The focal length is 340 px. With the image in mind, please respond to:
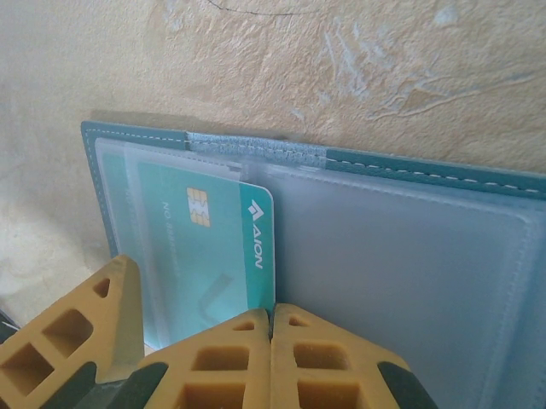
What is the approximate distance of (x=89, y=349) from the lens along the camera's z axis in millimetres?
91

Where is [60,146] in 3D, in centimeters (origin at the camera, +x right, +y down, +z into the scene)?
(-9.6, -2.6, 15.3)

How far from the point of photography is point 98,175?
13.9cm

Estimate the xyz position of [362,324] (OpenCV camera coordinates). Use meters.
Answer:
(0.024, 0.032, 0.089)

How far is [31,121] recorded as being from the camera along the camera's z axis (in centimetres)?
16.2

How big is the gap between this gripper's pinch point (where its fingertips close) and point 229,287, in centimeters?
2.2

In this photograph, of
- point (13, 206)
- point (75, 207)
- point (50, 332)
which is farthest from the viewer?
point (13, 206)

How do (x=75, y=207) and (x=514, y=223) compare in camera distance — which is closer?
(x=514, y=223)

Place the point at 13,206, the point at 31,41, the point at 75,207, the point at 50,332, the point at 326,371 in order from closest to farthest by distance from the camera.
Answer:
the point at 326,371
the point at 50,332
the point at 31,41
the point at 75,207
the point at 13,206

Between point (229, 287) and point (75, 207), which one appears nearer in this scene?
point (229, 287)

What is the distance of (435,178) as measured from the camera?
67 mm

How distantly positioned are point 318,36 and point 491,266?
0.195 ft

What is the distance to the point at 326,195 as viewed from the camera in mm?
82

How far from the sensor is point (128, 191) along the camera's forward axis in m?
0.128

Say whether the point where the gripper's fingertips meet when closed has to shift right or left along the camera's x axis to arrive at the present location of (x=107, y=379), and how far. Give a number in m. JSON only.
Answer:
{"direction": "left", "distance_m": 0.046}

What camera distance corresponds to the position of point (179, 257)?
121mm

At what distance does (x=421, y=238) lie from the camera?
7.2 centimetres

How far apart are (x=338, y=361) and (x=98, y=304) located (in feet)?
0.234

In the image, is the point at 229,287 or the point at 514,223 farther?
the point at 229,287

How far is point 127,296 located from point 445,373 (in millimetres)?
94

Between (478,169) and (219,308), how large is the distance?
0.292ft

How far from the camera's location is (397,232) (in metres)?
0.075

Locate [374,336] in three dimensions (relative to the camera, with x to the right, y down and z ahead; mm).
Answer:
(27, 35, 88)

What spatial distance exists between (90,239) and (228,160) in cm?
10.9

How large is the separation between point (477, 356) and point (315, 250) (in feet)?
0.141

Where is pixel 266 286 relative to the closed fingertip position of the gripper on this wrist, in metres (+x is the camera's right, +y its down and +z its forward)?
(-0.002, -0.009, 0.004)

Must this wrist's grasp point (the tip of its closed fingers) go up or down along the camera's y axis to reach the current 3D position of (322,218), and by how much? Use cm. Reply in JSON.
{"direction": "up", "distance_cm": 3.0}
